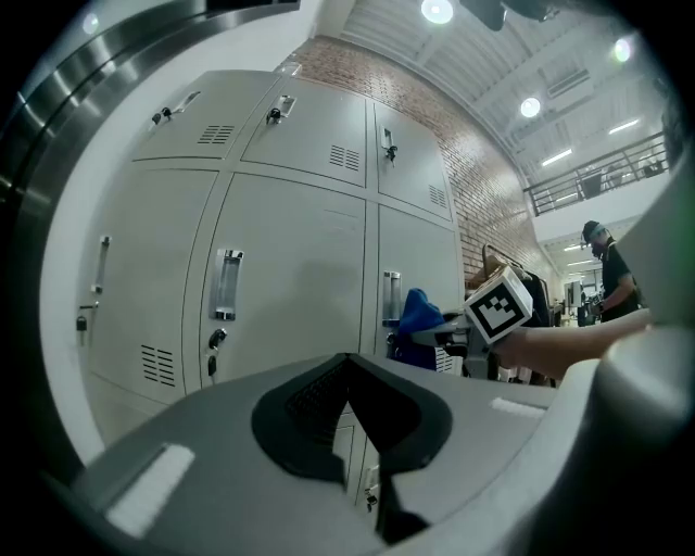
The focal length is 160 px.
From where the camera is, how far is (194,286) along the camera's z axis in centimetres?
19.6

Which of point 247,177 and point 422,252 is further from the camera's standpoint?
point 422,252

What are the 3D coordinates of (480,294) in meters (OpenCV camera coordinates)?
(0.164, 0.023, 0.170)

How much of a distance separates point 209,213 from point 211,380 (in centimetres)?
26.9

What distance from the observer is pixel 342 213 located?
0.301 metres

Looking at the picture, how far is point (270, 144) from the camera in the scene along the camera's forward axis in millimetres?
266

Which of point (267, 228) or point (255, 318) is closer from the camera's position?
point (255, 318)

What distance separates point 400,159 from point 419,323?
0.431 m

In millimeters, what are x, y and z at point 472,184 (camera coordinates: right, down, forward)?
(1696, -1256, 1737)

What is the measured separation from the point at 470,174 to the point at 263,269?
111.02 inches

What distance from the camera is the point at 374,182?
0.341 metres

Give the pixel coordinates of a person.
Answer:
(610, 273)

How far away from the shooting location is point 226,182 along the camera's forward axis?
0.228 meters

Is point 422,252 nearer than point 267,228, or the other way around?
point 267,228

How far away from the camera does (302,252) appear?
0.264 meters

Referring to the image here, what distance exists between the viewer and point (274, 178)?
0.858 ft

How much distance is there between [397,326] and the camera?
1.015 ft

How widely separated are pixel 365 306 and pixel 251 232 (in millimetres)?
231
